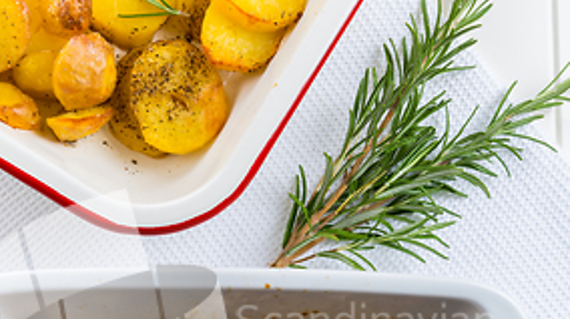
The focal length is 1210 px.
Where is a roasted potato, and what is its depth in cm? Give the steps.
Location: (173, 97)
Edge pixels: (139, 51), (205, 145)
Apparent size = √((205 - 139)² + (145 - 51)²) = 115 px
Physical size ≈ 5.2 cm
Distance = focal length · physical size / apparent size = 1210 · 5.2 / 115 = 54.7 cm
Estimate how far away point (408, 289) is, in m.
0.55
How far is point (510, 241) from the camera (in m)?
0.63
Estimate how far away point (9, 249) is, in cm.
60.7
